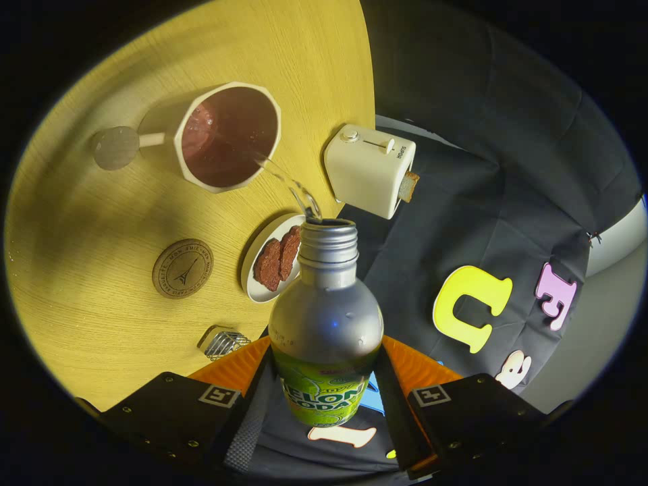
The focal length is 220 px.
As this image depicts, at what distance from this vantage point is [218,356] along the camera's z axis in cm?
31.0

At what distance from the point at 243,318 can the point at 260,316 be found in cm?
6.7

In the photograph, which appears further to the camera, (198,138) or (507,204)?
(507,204)

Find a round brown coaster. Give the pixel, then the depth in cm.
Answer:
(183, 268), 23.9 cm

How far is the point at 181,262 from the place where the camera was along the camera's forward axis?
0.232 metres

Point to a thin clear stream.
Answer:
(293, 185)

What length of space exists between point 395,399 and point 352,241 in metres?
0.087

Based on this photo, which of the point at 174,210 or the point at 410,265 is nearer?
the point at 174,210

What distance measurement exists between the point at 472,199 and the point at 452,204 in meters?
0.118

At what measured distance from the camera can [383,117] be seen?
2.870 feet

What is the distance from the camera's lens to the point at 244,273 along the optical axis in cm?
33.7

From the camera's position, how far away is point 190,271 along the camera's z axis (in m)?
0.252

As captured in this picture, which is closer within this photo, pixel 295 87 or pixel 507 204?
pixel 295 87

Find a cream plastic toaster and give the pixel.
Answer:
[369,169]

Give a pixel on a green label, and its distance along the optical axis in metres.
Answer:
(325, 389), 0.096 metres

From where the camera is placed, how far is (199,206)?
0.761 feet

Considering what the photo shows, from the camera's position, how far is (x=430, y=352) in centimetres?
60.3

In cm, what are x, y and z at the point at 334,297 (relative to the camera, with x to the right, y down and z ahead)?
(0.5, 2.8, 9.8)

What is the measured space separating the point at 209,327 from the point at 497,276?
0.924m

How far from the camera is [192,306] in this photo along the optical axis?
278 mm

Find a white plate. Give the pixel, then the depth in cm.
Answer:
(261, 287), 41.1 cm

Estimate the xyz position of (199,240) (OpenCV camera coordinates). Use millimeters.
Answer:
(-159, -5, 251)

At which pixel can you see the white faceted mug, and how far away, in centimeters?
[227,136], 16.8 centimeters
